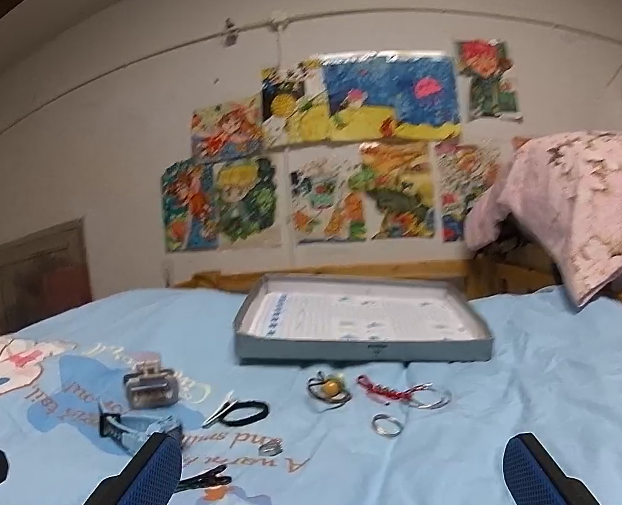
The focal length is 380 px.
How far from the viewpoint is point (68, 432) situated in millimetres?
280

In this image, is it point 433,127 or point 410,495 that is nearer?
point 410,495

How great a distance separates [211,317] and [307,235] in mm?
883

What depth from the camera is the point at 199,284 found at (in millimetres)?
1406

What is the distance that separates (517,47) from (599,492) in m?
1.65

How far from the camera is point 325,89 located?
1.40 metres

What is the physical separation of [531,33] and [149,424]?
5.937 ft

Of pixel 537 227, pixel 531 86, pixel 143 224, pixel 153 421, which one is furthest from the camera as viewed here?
pixel 143 224

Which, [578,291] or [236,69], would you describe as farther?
[236,69]

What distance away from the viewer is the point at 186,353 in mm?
493

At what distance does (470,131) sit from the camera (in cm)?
131.9

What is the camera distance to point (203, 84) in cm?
147.9

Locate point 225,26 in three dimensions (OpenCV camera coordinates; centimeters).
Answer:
(-38.3, -101.5, 145.0)

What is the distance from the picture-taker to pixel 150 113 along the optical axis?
5.001 ft

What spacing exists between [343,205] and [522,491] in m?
1.36

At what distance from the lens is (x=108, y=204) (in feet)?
5.18

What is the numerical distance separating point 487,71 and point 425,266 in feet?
2.77

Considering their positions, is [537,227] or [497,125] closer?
[537,227]

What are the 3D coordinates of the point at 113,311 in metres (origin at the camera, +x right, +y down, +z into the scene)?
(-0.349, 0.089, 0.606)

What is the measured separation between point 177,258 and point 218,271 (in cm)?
19.3

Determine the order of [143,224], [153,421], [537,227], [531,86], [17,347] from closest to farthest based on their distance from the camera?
[153,421] < [17,347] < [537,227] < [531,86] < [143,224]

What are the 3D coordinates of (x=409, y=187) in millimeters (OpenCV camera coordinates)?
(356, -246, 1370)

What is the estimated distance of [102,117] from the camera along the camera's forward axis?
1.57 m
